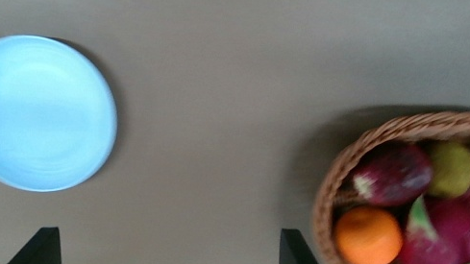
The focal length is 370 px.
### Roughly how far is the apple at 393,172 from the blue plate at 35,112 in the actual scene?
16.8 inches

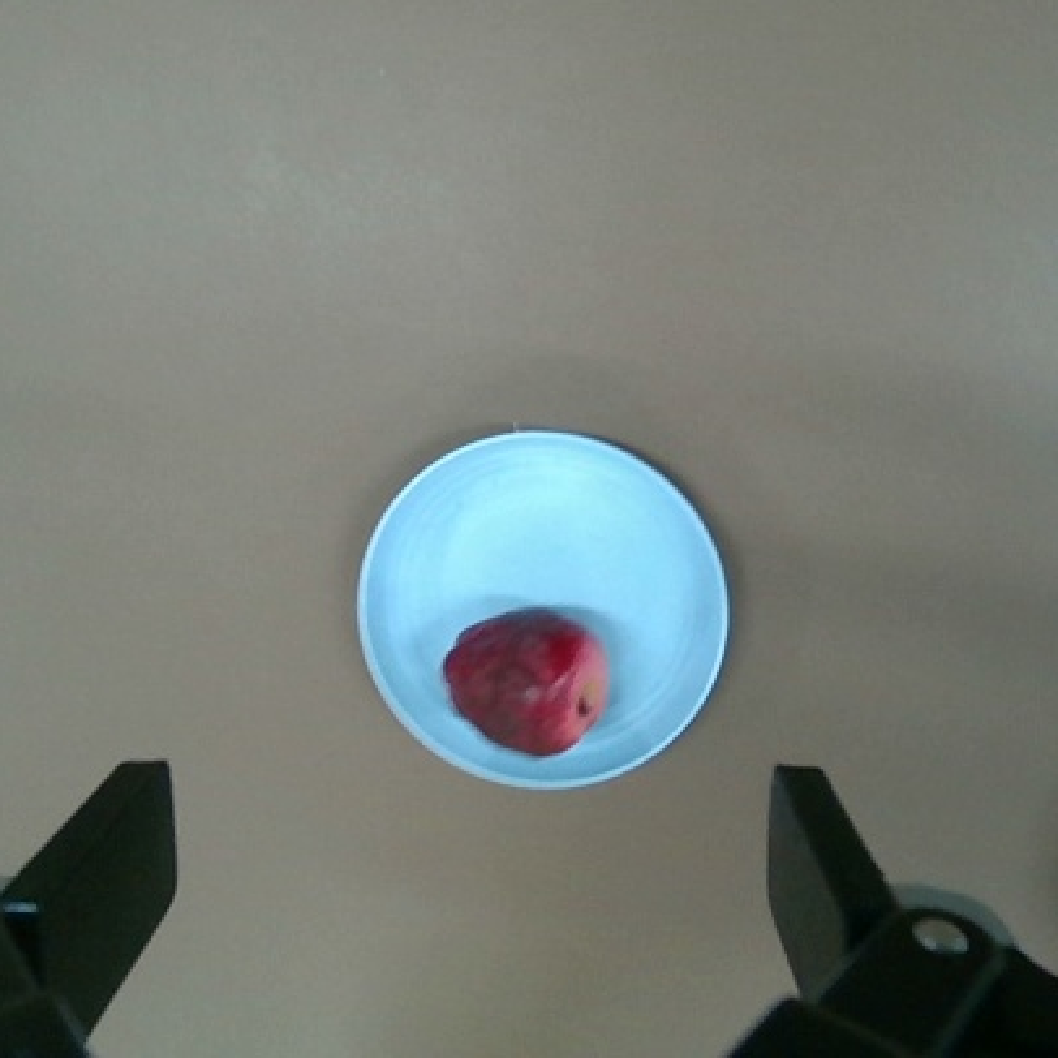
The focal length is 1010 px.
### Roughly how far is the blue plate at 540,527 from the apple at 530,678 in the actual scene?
3.3 inches

